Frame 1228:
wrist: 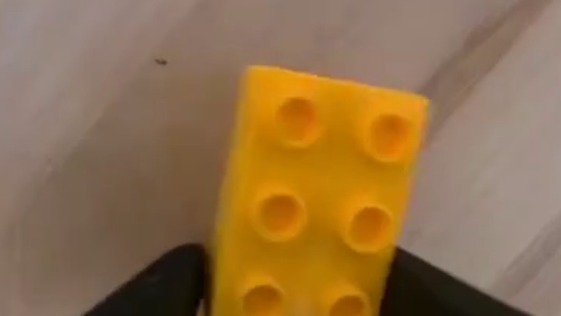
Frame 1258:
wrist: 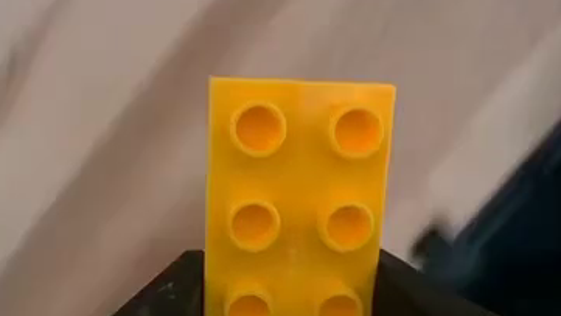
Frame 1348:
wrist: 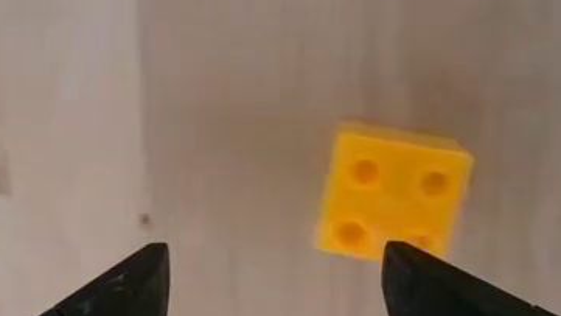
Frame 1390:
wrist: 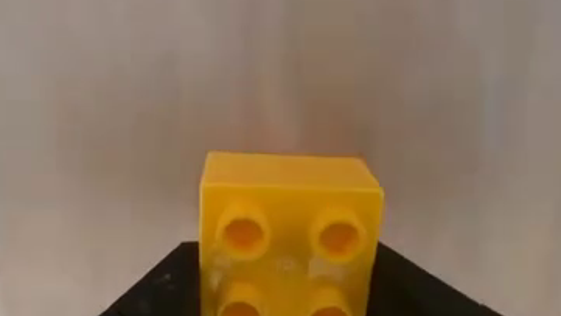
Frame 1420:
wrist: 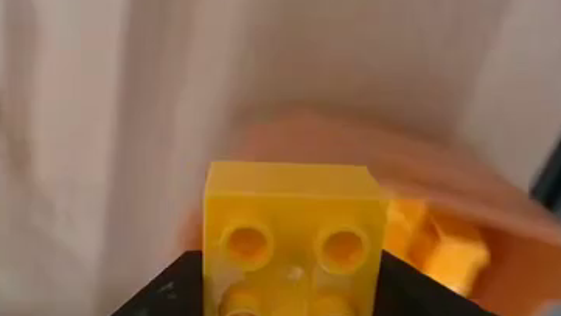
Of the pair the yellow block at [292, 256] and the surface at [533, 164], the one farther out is the surface at [533, 164].
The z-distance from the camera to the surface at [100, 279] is 26 centimetres.
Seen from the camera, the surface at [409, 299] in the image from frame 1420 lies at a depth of 8 centimetres.
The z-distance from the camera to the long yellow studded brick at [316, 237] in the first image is 9 centimetres.
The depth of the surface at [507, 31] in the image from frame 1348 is 13 centimetres.
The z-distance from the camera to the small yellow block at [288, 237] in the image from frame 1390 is 9 centimetres.
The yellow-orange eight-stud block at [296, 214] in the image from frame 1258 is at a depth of 9 centimetres.
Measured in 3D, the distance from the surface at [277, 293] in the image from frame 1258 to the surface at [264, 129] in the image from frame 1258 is 3 centimetres.
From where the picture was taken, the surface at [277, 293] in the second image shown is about 9 centimetres away.
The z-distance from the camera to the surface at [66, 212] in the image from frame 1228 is 10 centimetres.
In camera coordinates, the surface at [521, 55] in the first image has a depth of 11 centimetres.
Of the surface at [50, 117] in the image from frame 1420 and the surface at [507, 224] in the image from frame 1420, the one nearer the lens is the surface at [507, 224] in the image from frame 1420.
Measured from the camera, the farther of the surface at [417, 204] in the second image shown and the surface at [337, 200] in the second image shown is the surface at [417, 204] in the second image shown.
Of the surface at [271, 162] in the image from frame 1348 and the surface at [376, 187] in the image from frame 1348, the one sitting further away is the surface at [271, 162] in the image from frame 1348.
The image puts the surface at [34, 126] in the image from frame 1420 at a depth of 22 centimetres.
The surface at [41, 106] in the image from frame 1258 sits 20 centimetres from the camera.
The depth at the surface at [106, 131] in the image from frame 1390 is 11 centimetres.
